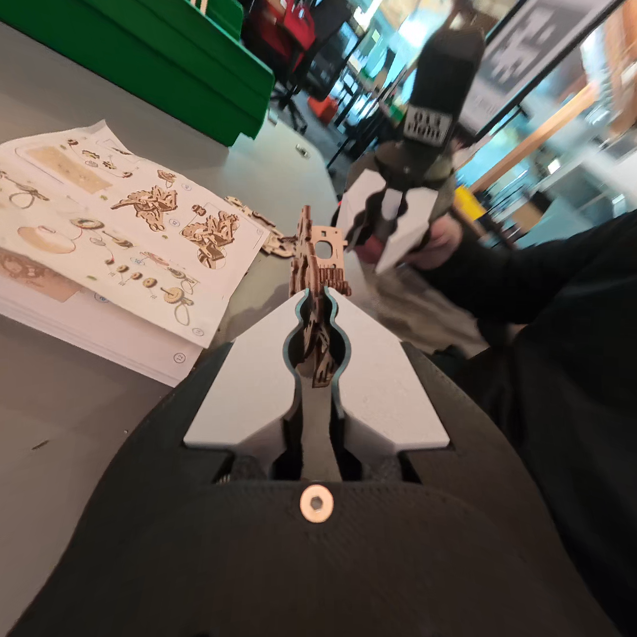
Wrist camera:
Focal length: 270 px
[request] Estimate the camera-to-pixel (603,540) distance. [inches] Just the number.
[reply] 8.0
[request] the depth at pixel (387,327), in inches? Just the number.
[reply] 74.9
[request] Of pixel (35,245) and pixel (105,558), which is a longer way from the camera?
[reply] pixel (35,245)
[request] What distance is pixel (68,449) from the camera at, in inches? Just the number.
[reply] 4.7
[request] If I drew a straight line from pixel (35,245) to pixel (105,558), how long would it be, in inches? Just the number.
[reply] 5.7
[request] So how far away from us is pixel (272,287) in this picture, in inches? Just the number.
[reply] 10.4
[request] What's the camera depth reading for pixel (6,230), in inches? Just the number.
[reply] 4.7
